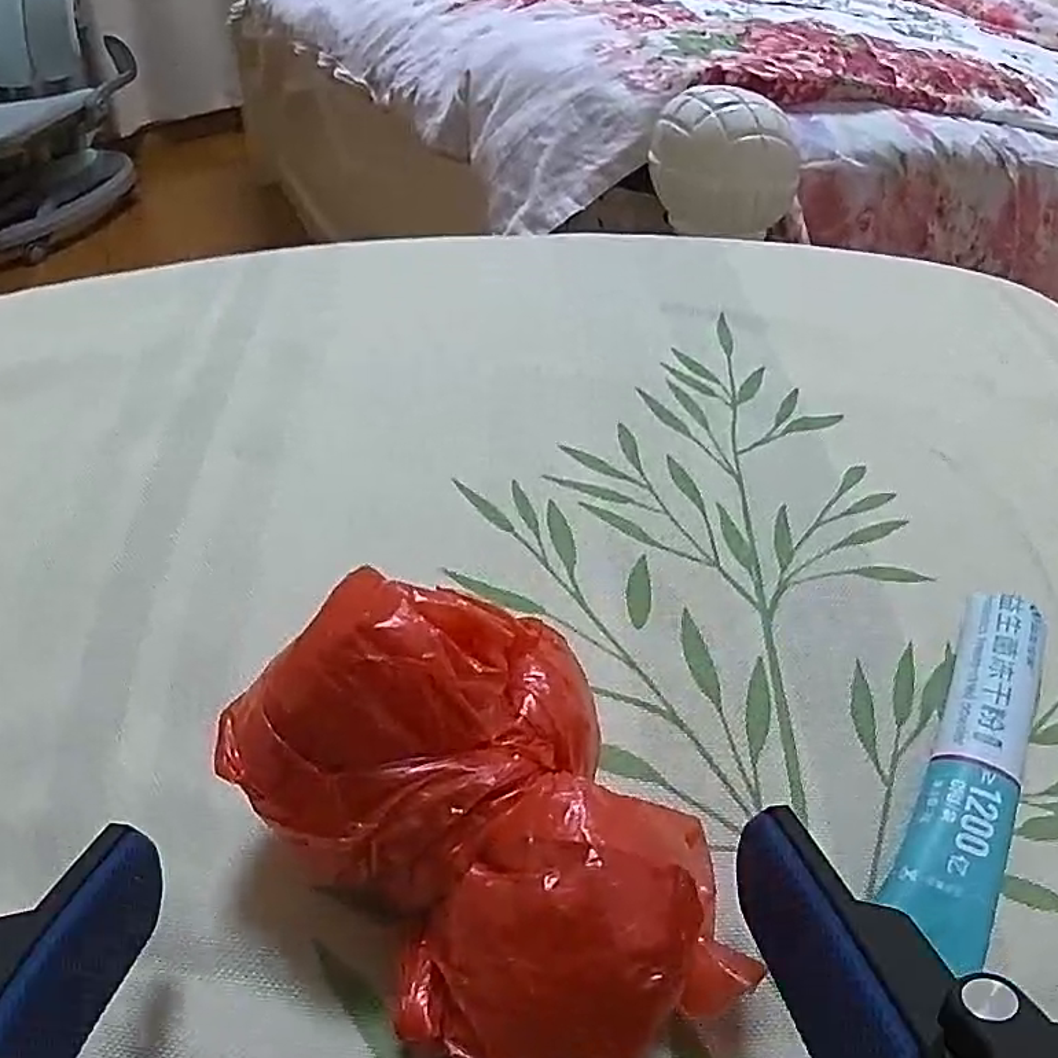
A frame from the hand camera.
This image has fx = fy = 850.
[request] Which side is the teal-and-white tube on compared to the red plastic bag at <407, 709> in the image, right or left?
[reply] right
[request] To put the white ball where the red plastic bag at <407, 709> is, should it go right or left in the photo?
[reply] left
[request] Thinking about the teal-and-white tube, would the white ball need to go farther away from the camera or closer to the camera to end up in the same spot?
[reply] closer
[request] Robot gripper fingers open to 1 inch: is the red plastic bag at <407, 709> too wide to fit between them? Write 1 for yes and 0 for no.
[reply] 1
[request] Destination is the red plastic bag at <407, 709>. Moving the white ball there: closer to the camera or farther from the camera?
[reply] closer
